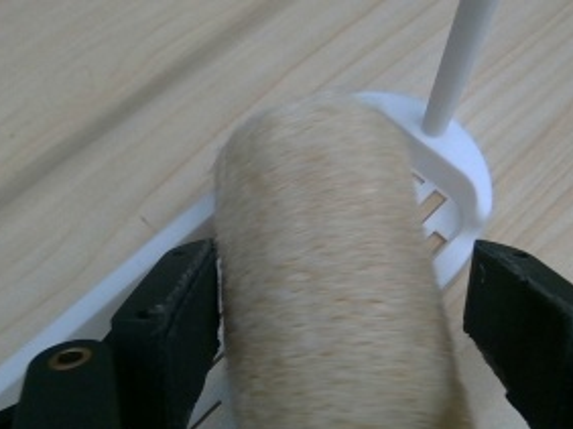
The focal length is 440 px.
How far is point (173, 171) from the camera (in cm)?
14.9
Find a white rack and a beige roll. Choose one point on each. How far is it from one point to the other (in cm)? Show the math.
White rack: pixel (464, 177), depth ≈ 12.7 cm
Beige roll: pixel (336, 295), depth ≈ 8.3 cm
Offset in the image plane ≈ 4.9 cm
Depth offset = 12.7 − 8.3 = 4.4 cm
Total distance = √(offset in the image plane² + depth offset²) = √(4.9² + 4.4²) = 6.6 cm
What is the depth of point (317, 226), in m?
0.088
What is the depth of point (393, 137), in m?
0.100
